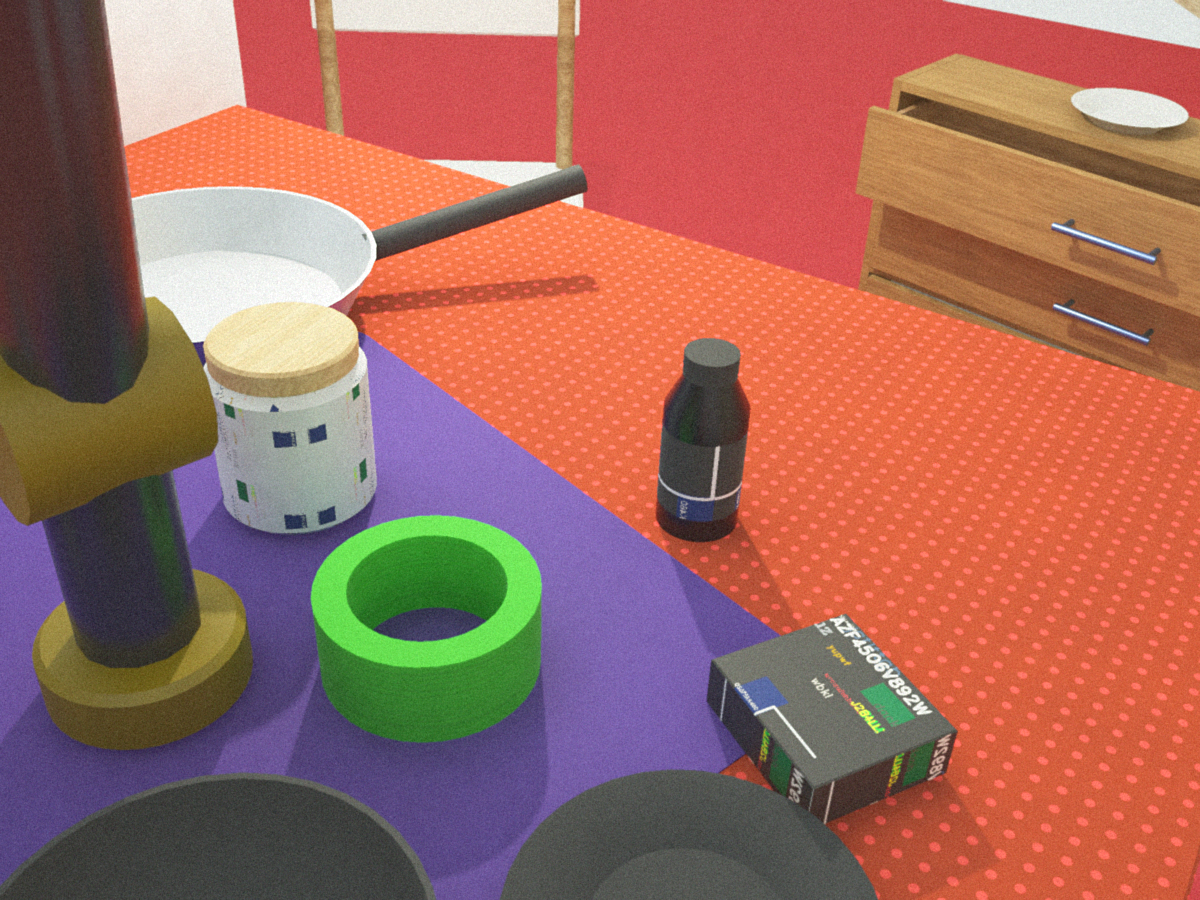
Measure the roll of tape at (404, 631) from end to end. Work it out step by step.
True span ≈ 10.2 cm
Opposite edges: (317, 642), (540, 614)
Span in the image = √((540 - 317)² + (642 - 614)²) = 225 px
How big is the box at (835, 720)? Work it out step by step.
True span ≈ 8.9 cm
Opposite edges: (773, 638), (892, 795)
Span in the image = √((892 - 773)² + (795 - 638)²) = 197 px
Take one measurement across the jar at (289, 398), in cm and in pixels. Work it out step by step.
True span ≈ 12.8 cm
Opposite edges: (277, 302), (307, 533)
Span in the image = √((307 - 277)² + (533 - 302)²) = 233 px
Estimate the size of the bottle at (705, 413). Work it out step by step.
True span ≈ 11.6 cm
Opposite edges: (695, 541), (712, 338)
Span in the image = √((712 - 695)² + (541 - 338)²) = 204 px
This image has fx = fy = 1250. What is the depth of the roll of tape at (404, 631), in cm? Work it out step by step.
Distance from the camera = focal length × true span / span in the image = 1250 × 10.2 / 225 = 56.7 cm
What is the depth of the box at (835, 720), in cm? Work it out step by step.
Distance from the camera = focal length × true span / span in the image = 1250 × 8.9 / 197 = 56.5 cm
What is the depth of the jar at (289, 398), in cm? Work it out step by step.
Distance from the camera = focal length × true span / span in the image = 1250 × 12.8 / 233 = 68.7 cm
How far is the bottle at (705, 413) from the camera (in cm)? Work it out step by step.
Distance from the camera = focal length × true span / span in the image = 1250 × 11.6 / 204 = 71.1 cm
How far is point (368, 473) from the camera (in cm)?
70.3
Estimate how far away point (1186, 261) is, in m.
1.484
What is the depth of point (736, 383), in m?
0.664
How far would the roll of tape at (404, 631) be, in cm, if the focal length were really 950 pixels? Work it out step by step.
Distance from the camera = focal length × true span / span in the image = 950 × 10.2 / 225 = 43.1 cm
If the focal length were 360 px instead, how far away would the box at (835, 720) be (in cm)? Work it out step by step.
Distance from the camera = focal length × true span / span in the image = 360 × 8.9 / 197 = 16.3 cm
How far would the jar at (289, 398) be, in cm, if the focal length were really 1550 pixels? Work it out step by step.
Distance from the camera = focal length × true span / span in the image = 1550 × 12.8 / 233 = 85.2 cm
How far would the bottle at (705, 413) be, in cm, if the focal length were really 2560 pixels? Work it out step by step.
Distance from the camera = focal length × true span / span in the image = 2560 × 11.6 / 204 = 145.6 cm
